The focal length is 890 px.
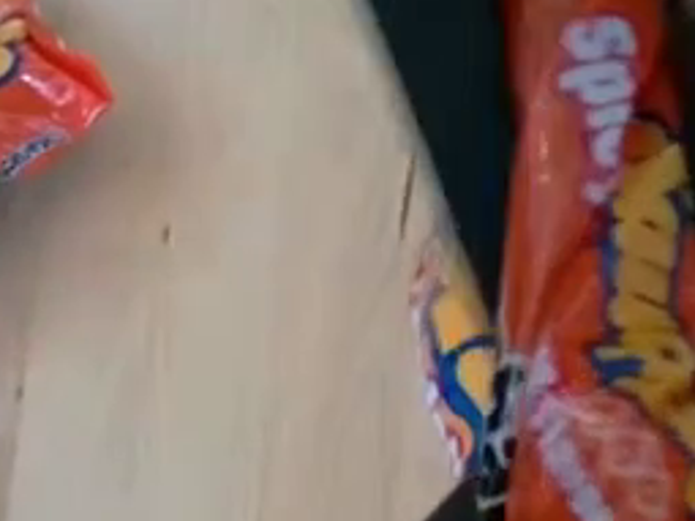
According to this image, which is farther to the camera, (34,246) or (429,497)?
(34,246)

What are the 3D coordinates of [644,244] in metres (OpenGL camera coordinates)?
(0.020, 0.001, -0.058)

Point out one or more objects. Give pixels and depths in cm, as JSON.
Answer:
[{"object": "crinkled packet", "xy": [677, 437], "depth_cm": 6.0}]

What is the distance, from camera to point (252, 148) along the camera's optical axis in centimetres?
30.8

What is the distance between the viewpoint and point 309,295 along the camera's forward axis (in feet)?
0.94

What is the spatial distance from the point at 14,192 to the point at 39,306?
1.73 inches

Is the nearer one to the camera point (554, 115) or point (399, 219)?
point (554, 115)

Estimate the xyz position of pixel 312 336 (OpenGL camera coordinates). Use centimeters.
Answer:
(-1.0, -2.4, -28.3)

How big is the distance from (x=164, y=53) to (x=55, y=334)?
0.10 meters

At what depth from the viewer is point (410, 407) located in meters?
0.27

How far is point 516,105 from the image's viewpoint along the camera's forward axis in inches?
2.46

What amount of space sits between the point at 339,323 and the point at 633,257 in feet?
0.74

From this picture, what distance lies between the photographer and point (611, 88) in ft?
0.19

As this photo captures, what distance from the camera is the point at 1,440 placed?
31.3 centimetres

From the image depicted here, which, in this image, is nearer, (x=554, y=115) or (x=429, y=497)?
(x=554, y=115)

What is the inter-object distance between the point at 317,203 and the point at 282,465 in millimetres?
83

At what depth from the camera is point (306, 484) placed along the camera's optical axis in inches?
10.65

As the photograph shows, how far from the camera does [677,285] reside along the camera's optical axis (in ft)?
0.19
